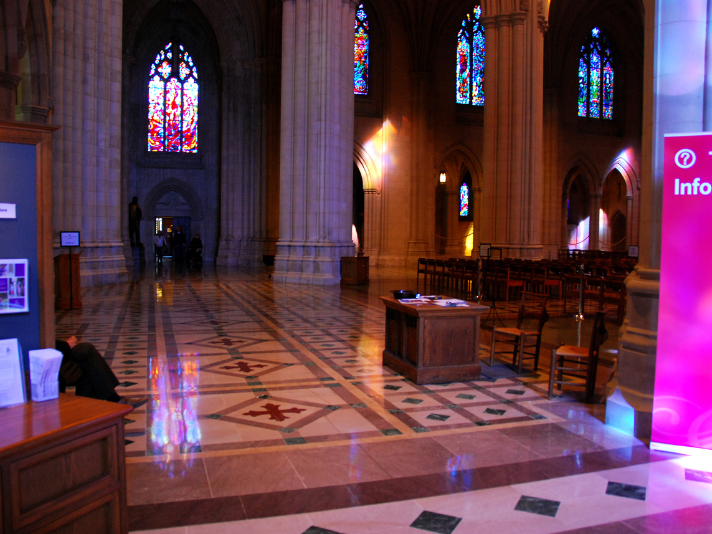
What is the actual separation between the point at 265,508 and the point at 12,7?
12.2 m

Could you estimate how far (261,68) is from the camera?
90.8 ft

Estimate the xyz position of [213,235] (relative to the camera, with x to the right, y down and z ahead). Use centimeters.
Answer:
(-758, -170, 3159)

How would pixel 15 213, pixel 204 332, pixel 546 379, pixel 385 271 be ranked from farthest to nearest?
1. pixel 385 271
2. pixel 204 332
3. pixel 546 379
4. pixel 15 213

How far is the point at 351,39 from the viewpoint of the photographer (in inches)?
752

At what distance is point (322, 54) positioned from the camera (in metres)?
18.3

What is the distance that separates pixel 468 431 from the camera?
4813 millimetres

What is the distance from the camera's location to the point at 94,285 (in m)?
15.3

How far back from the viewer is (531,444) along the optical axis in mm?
4534

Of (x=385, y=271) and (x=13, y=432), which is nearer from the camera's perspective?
(x=13, y=432)

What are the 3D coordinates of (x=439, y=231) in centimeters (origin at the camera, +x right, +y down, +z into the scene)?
(488, -208, 3468)

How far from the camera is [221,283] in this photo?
58.5 feet

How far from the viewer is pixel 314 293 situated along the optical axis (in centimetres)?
1520

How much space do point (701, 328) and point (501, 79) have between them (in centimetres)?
1800

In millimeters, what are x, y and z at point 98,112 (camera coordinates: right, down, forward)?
(-6629, -3980, 15241)

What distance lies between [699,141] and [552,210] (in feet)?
91.9

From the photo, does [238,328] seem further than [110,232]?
No

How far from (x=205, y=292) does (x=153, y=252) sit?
1784 cm

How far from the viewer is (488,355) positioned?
7895mm

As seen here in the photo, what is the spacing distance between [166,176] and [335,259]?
1612 centimetres

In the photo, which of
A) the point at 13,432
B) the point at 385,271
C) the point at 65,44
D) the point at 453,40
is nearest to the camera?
the point at 13,432

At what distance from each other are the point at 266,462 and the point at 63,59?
13.6 meters

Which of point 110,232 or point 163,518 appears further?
point 110,232
